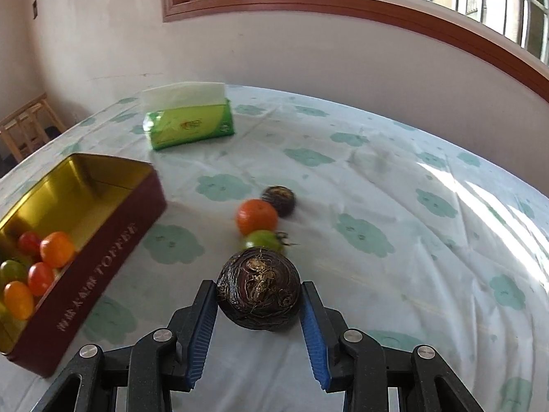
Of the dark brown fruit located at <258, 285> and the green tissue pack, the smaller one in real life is the dark brown fruit.
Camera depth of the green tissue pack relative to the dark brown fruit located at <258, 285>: farther.
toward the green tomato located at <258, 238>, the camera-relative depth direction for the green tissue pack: closer
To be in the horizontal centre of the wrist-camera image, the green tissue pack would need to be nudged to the right.
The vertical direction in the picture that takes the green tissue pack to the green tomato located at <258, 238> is down.
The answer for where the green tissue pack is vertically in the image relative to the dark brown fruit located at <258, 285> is up.
